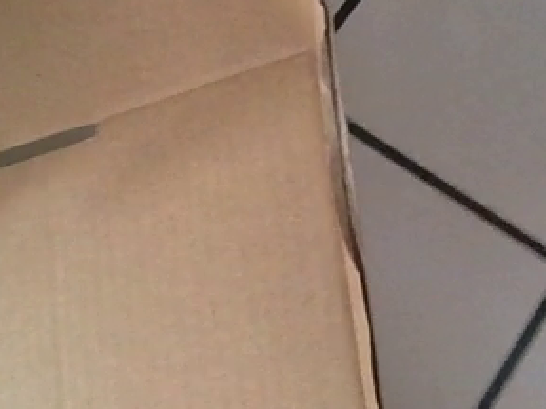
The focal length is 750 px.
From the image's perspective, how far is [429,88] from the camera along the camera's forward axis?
228mm

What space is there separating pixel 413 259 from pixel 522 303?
34mm

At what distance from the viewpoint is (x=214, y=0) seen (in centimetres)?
18.2

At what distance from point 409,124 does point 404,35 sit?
0.098 ft

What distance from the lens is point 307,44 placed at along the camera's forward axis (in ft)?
0.588

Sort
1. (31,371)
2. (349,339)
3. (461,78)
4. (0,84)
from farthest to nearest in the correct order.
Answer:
(461,78)
(0,84)
(31,371)
(349,339)

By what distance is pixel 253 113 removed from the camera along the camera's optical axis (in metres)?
0.176

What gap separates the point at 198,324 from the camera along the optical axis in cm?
16.7

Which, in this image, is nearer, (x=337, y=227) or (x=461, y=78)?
(x=337, y=227)

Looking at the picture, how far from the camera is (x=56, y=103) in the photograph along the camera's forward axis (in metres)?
0.193

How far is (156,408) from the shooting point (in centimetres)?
16.6

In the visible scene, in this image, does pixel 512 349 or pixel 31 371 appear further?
pixel 512 349

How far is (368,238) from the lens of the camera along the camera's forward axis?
217 millimetres

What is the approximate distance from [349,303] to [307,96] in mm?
49

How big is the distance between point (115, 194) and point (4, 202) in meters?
0.031

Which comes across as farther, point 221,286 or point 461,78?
point 461,78

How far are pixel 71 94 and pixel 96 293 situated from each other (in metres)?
0.050

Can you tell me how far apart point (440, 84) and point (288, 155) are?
7.9cm

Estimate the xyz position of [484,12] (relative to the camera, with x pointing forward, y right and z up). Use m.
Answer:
(0.233, 0.067, 0.061)

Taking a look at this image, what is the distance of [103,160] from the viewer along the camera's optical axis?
0.185 meters

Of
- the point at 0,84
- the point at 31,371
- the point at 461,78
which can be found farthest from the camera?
the point at 461,78

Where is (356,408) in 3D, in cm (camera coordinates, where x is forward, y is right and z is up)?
(15.1, 1.7, -4.2)

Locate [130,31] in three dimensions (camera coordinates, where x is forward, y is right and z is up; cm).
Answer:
(18.7, -3.3, 4.1)
